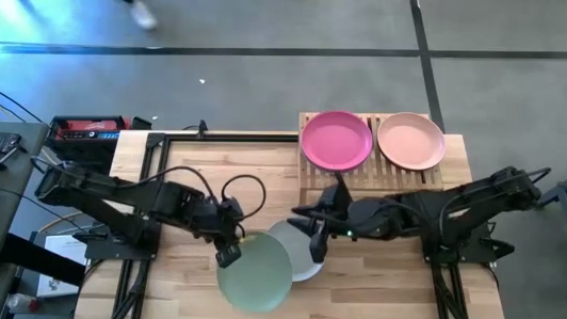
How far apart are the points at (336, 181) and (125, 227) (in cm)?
56.2
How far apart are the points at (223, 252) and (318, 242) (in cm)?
23.8
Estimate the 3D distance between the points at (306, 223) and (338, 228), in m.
0.064
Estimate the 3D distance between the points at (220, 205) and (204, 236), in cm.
11.7
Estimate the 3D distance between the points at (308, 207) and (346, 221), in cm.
10.2
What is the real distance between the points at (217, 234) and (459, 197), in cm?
49.6
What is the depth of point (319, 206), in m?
0.699
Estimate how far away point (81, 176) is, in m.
0.641
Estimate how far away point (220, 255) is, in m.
0.746
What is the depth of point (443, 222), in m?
0.897
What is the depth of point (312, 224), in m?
0.650
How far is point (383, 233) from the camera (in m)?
0.589
